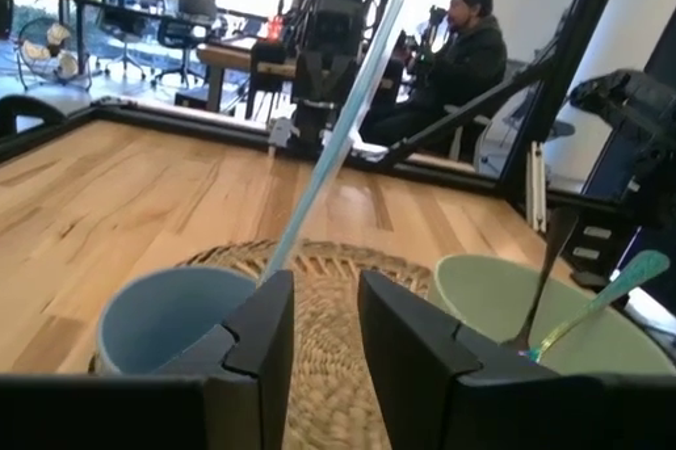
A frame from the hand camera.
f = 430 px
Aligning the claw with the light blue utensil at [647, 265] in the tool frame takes 26 cm right and 9 cm down.
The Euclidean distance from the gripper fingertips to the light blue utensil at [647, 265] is 34 cm.
